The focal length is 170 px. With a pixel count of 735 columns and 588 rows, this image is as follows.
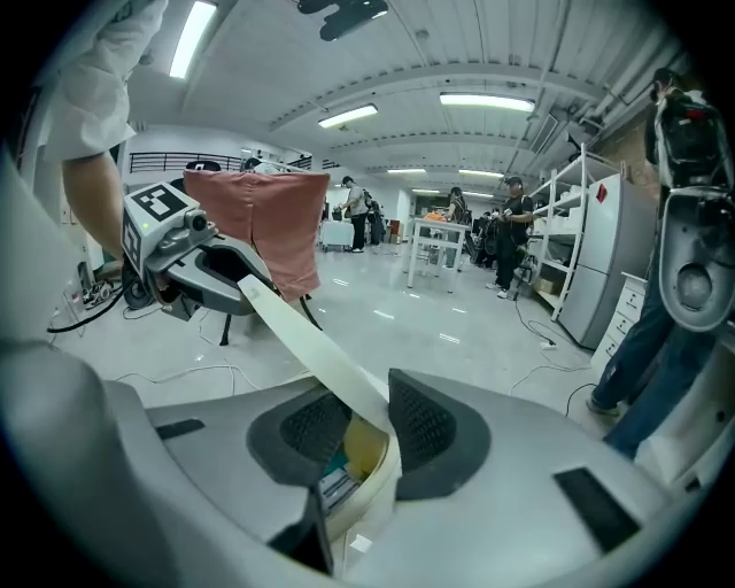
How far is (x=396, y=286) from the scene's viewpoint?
2.059 m

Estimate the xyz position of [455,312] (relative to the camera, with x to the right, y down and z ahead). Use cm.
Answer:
(77.4, 24.4, 150.9)

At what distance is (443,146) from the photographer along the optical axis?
3304mm

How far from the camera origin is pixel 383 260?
3529 mm

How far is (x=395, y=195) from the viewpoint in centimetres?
480.8

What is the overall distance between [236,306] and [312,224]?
2.560 feet

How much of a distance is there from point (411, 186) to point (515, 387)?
5.648m

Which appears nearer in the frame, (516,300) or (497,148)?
(516,300)

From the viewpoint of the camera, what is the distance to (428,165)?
4546 millimetres

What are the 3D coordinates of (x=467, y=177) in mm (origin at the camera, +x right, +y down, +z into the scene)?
(2882, -3287, 4314)

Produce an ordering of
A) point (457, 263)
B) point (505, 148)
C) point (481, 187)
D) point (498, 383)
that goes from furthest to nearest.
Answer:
point (481, 187)
point (505, 148)
point (457, 263)
point (498, 383)

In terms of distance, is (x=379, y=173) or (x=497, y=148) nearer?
(x=497, y=148)

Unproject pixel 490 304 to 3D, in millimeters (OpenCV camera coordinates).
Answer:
(1362, 209, 1755)

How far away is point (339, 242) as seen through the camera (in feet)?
12.248

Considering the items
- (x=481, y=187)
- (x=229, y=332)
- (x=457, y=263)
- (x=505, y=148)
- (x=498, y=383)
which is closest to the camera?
(x=498, y=383)

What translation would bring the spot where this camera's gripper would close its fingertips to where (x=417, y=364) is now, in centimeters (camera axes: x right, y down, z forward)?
(25.4, 37.0, 77.2)

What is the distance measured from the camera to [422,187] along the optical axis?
486.7cm

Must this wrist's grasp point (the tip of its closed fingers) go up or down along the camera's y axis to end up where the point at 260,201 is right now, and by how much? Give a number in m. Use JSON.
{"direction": "up", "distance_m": 0.378}

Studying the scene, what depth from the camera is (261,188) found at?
53.1cm

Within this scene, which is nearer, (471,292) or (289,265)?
(289,265)

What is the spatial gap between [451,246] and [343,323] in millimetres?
1421

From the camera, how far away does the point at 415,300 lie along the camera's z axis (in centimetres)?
171.3

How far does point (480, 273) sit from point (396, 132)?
3701mm

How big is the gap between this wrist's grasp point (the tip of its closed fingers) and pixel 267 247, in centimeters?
77.1

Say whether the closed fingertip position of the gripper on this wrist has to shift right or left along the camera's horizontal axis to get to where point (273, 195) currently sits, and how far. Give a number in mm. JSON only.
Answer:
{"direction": "left", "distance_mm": 373}

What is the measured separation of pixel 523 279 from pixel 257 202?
381.6 centimetres

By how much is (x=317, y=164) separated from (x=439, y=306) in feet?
16.566
